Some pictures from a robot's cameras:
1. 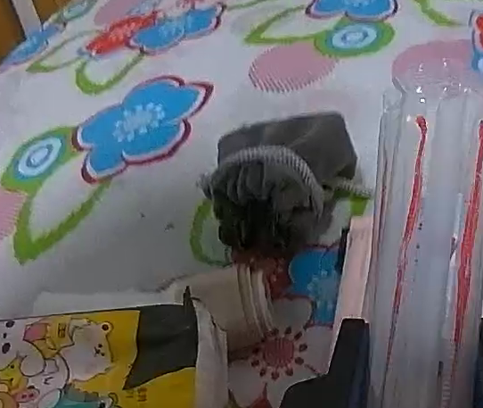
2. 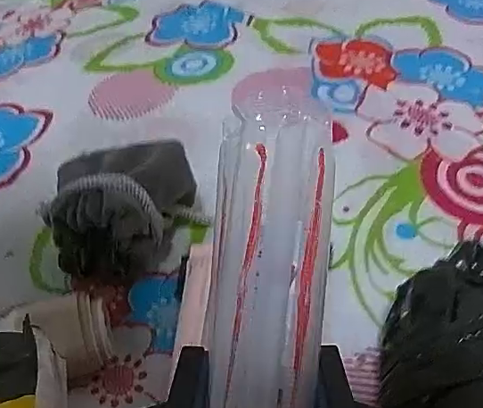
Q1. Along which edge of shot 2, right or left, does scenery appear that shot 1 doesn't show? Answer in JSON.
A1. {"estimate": "right"}

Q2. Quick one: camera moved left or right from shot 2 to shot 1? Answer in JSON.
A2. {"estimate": "left"}

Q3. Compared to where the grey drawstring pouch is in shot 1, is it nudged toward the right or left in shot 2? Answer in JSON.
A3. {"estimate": "left"}

